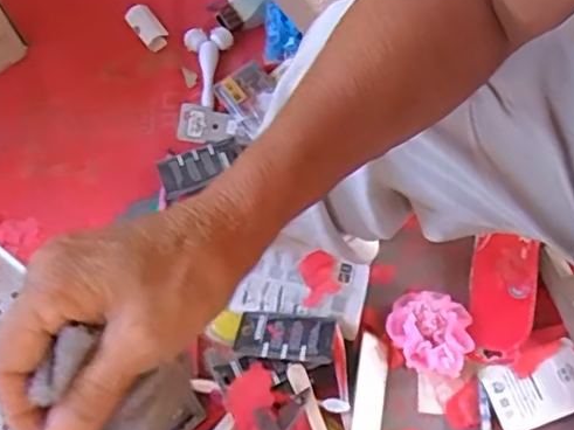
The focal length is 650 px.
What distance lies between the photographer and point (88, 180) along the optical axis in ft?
2.89

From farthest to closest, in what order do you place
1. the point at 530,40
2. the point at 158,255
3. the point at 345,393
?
1. the point at 345,393
2. the point at 530,40
3. the point at 158,255

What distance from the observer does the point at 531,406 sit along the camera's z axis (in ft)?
2.35

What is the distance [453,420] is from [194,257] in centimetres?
55.2

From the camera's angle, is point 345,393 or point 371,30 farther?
point 345,393

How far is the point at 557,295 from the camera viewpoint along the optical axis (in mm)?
751

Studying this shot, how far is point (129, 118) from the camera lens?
92.3 cm

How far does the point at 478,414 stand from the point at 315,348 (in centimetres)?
19.3

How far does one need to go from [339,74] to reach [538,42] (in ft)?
0.45

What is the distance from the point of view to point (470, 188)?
0.42m

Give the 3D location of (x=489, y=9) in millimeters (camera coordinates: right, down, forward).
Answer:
(108, -109, 334)

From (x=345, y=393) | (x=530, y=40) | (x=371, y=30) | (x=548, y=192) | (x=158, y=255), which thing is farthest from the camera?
(x=345, y=393)

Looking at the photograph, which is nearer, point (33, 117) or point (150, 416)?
point (150, 416)

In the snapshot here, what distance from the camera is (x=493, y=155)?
1.282ft

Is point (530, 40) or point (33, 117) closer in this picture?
point (530, 40)

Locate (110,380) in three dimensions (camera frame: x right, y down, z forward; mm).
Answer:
(-65, 61, 250)

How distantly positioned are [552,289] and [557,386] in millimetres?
109

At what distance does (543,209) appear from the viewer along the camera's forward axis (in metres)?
0.41

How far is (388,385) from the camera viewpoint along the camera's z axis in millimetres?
742

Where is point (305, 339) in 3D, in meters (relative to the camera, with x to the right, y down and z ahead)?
(0.022, 0.136, 0.727)

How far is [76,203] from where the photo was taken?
865mm

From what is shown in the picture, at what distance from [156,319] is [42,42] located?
0.83 m

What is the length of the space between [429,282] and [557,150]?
1.343 feet
